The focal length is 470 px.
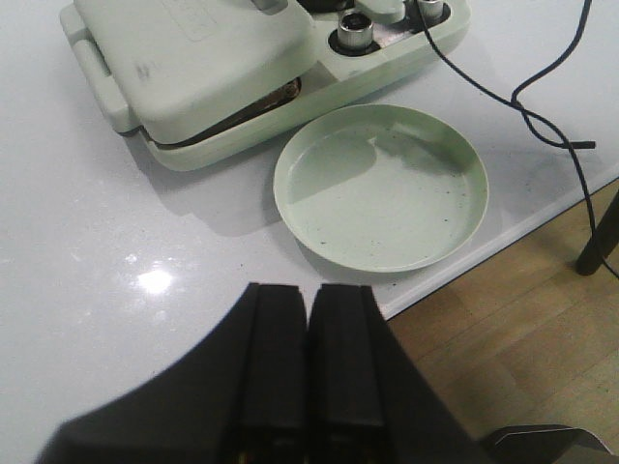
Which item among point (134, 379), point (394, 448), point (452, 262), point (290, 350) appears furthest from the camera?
point (452, 262)

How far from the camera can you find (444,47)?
1.561ft

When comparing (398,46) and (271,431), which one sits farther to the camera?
(398,46)

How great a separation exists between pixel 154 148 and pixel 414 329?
2.984ft

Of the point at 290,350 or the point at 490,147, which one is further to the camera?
the point at 490,147

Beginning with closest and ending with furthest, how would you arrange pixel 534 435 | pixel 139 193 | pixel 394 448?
pixel 394 448 → pixel 139 193 → pixel 534 435

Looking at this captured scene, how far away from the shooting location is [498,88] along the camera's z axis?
1.638ft

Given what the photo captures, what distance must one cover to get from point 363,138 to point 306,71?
3.64 inches

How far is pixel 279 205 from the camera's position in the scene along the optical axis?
39.8 cm

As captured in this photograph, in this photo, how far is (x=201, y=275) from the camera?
39.5 centimetres

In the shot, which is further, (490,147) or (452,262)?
(490,147)

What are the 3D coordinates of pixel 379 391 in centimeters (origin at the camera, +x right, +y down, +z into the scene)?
(1.1, 2.9, 7.8)

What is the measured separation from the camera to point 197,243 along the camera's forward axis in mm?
413

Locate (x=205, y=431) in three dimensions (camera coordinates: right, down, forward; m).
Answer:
(-0.014, 0.030, 0.065)

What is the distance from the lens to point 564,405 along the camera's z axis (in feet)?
3.39

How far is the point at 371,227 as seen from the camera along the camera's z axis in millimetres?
406

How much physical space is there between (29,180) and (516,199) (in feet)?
1.50

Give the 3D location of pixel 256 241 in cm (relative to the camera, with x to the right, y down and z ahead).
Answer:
(-4.6, 2.7, 41.1)

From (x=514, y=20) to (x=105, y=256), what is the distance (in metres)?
0.51

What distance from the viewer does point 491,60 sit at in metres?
0.52

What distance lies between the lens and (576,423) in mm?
1009

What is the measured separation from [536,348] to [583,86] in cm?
79.6

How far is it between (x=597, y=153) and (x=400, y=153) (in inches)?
7.13
